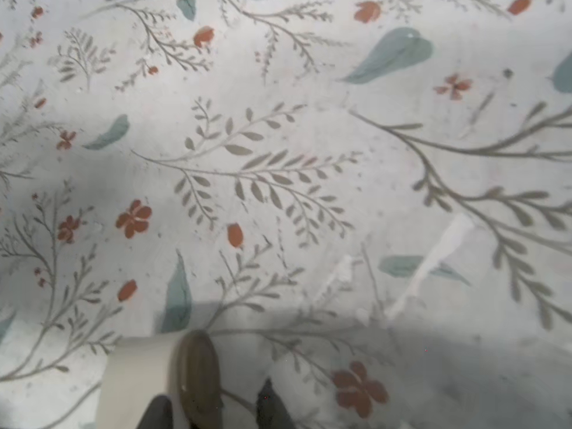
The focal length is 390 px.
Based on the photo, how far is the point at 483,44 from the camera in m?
0.154

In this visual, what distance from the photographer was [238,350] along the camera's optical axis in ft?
0.441

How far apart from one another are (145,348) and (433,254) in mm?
91

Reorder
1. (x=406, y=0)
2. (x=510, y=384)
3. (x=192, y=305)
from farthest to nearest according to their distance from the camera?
(x=406, y=0) → (x=192, y=305) → (x=510, y=384)

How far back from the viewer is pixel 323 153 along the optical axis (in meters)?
0.153

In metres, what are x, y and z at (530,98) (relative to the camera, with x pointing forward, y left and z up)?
(0.143, -0.078, 0.036)

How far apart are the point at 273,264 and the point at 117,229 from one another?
72mm

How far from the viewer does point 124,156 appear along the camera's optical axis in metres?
0.176

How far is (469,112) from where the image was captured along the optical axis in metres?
0.146

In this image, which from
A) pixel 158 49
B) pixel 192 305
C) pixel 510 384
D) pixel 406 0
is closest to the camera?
pixel 510 384

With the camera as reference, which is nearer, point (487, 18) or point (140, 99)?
point (487, 18)

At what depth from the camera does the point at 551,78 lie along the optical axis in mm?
144

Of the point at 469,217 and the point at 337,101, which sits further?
the point at 337,101

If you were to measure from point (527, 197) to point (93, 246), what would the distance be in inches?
6.29

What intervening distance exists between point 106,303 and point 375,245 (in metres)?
0.105

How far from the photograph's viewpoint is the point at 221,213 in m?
0.154

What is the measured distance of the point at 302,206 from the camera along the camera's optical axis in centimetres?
14.8

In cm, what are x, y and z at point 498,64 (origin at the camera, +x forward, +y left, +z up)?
(15.0, -7.2, 4.9)

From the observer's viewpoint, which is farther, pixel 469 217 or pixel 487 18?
pixel 487 18

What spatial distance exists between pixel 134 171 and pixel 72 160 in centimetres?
4.1

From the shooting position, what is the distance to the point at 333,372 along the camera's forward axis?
127mm

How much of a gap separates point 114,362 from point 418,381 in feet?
0.285

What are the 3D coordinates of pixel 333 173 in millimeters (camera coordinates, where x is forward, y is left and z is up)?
(149, -16, 14)
